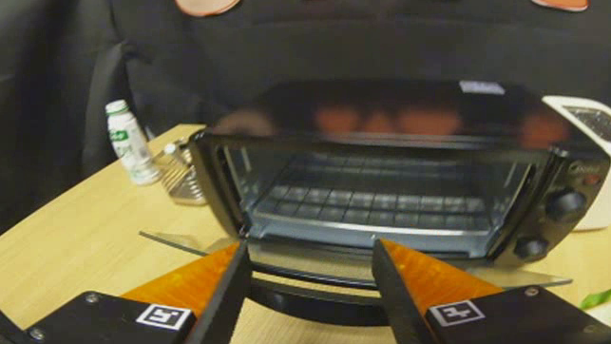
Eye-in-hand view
Q1. Distance of the wooden table near (x=75, y=250) from the lens?
A1. 37cm

Q2. What's the distance from my viewpoint to the green label near (x=131, y=142)?
A2. 49cm

Q3. Say the depth of point (x=530, y=213).
A3. 19cm

Q4. What's nearer the camera in this picture, point (x=147, y=172) or point (x=522, y=297)?
A4. point (x=522, y=297)

Q5. Distance of point (x=340, y=128) from camera < 40cm? (Y/N)
A5. Y

Q6. whether point (x=115, y=283) is farther from the viewer than point (x=317, y=148)
(Y/N)
A6. Y

Q7. How far does point (x=427, y=241) lie from the point of view of this shot?
A7. 28cm

